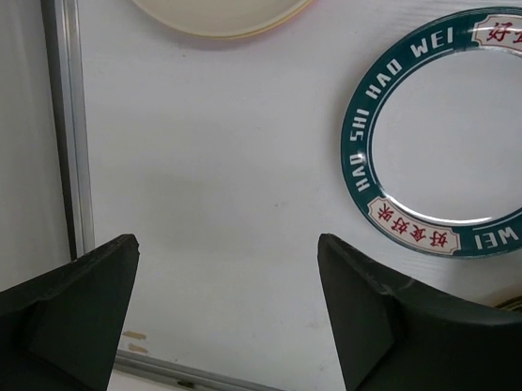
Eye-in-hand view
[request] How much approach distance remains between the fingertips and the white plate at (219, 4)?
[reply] about 8.4 in
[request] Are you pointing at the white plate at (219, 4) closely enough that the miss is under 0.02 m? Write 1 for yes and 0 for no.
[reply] 1
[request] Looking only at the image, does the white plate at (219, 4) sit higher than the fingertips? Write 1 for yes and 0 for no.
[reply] 1
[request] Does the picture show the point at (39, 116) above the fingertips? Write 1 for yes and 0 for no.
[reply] 1
